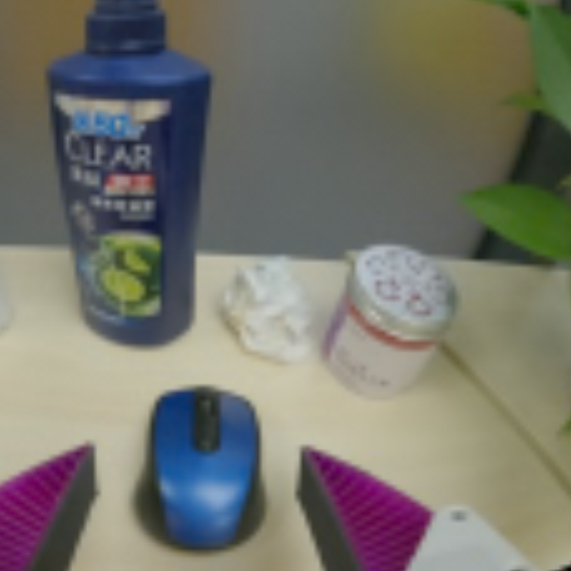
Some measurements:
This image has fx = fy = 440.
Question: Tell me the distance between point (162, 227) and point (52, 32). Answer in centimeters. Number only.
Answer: 24.1

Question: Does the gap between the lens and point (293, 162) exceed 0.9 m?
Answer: no

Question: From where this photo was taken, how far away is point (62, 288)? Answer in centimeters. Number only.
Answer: 28.7

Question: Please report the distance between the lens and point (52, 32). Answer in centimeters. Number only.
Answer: 28.6

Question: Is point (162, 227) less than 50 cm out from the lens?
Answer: yes

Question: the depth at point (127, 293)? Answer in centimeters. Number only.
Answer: 22.8

